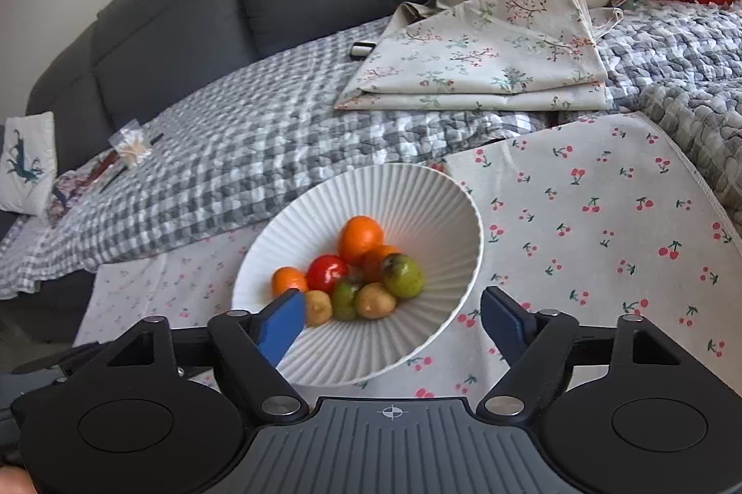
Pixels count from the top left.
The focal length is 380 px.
I'd like to know which is nearer the camera: the floral cloth at <519, 46> or the red tomato. red tomato
Any idea how wide the green fruit at <402, 277> is? Report lengths in m. No need to be exact. Just the number. 0.03
Tell me how far into the scene the green fruit at <402, 277> sits, measured from the camera. Report lengths in m. No need to be exact. Just the number. 0.26
